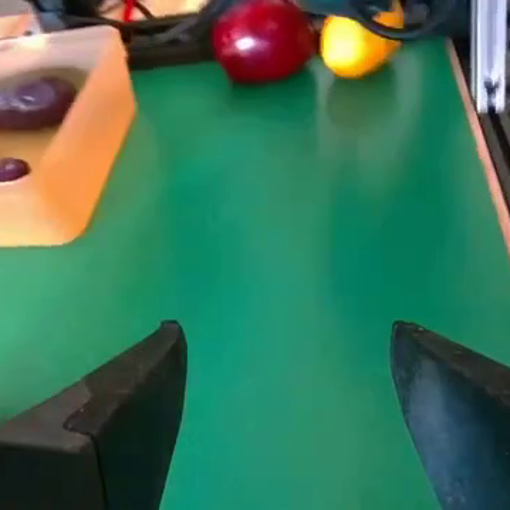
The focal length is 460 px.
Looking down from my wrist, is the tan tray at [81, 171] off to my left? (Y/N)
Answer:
Y.
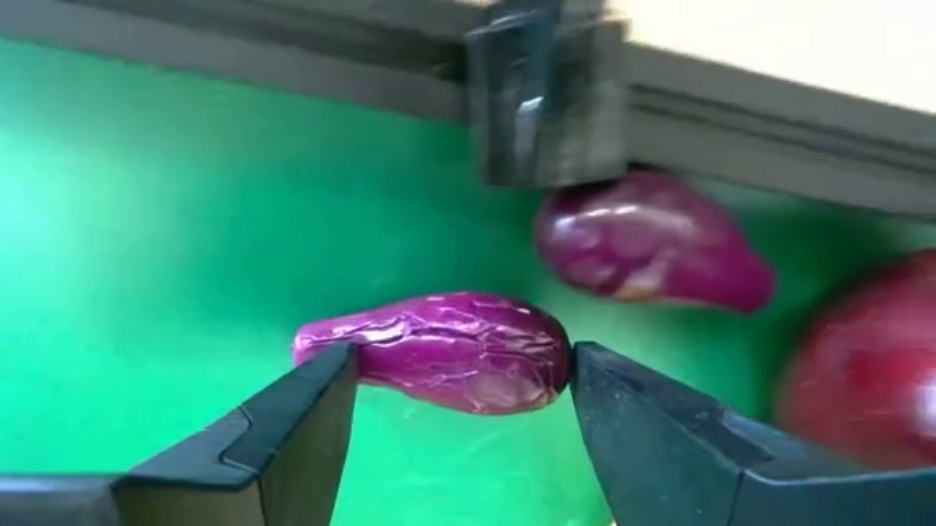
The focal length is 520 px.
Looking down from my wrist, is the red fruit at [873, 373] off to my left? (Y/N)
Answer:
N.
